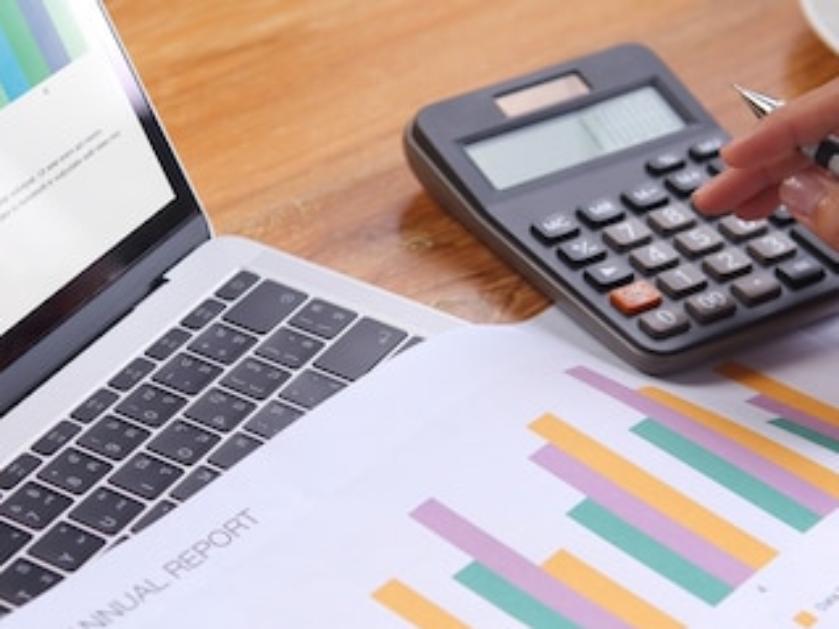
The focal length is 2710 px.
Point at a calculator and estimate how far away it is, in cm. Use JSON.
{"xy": [622, 209], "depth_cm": 73.3}
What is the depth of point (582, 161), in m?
0.753
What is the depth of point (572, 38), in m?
0.842
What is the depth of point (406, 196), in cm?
78.3
